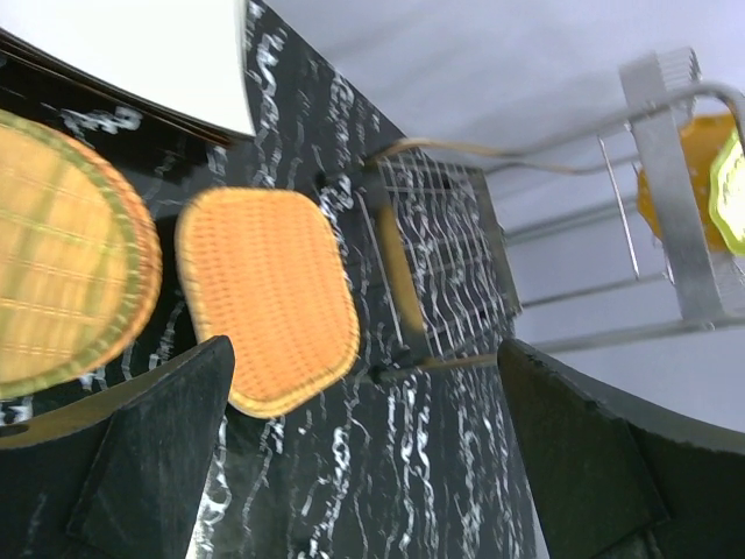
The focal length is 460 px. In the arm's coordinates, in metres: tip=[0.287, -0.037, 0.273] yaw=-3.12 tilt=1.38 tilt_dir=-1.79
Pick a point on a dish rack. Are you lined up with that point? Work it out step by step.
Dish rack: at (664, 86)
Where the gripper would land if it went straight down: (58, 404)
Error right in the picture ≈ 0.252 m
Error up in the picture ≈ 0.256 m
Picture right, in the arm's axes = (cos(yaw), sin(yaw)) = (cos(-3.12), sin(-3.12)) = (-1.000, -0.022)
Picture up, in the arm's axes = (-sin(yaw), cos(yaw)) = (0.022, -1.000)
Move = error right × picture right + error up × picture up = 0.252 × (-1.000, -0.022) + 0.256 × (0.022, -1.000) = (-0.246, -0.262) m
Goal = tip + move = (0.287, -0.037) + (-0.246, -0.262) = (0.041, -0.299) m
Distance to move = √((-0.246)² + (-0.262)²) = 0.359 m
Lined up (within 0.02 m)? 0.359 ≥ 0.02, so no
